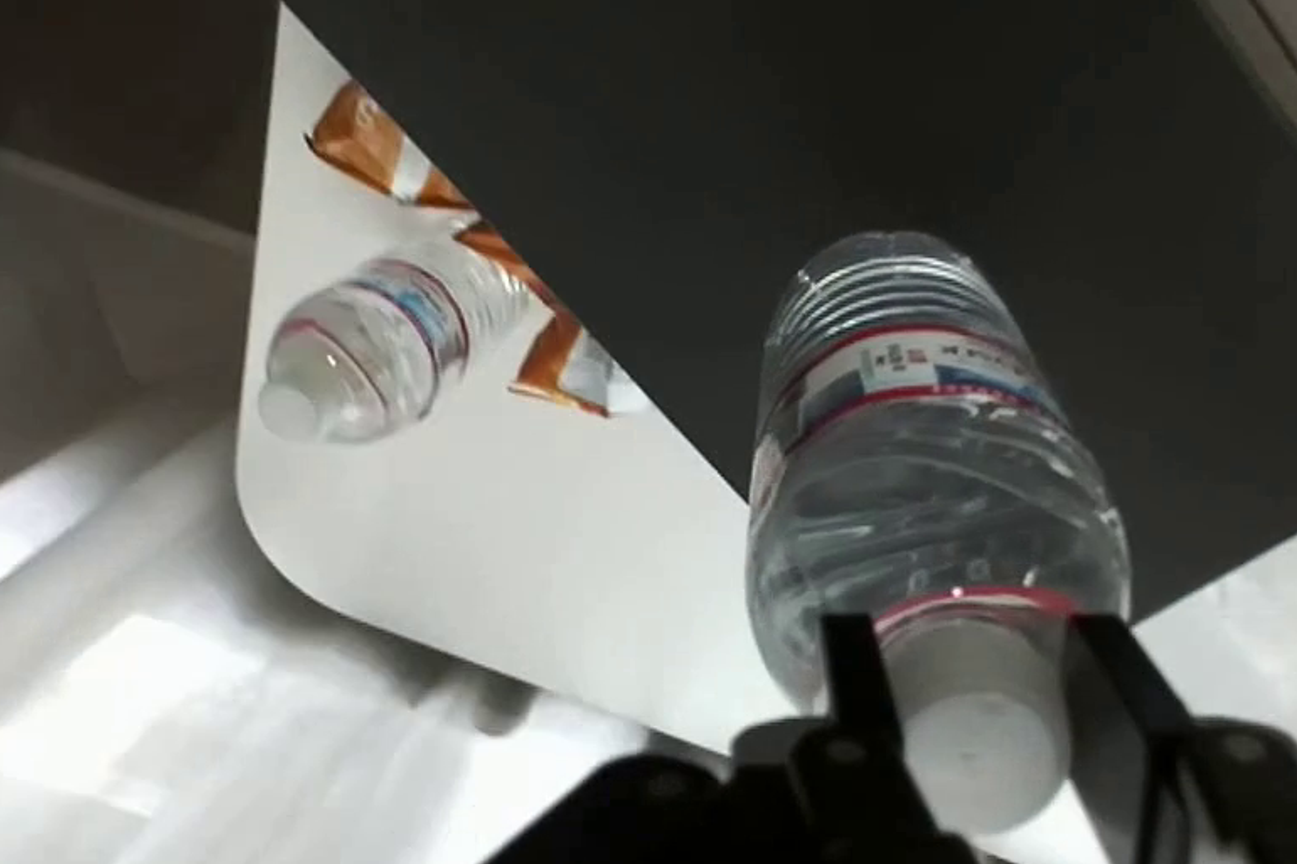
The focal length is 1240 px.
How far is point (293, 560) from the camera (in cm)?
67.5
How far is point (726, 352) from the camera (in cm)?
40.7
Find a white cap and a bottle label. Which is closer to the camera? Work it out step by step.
White cap: at (981, 699), depth ≈ 16.0 cm
Bottle label: at (403, 283), depth ≈ 50.8 cm
Comparison: 16.0 < 50.8
Closer: white cap
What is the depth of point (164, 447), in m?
0.686
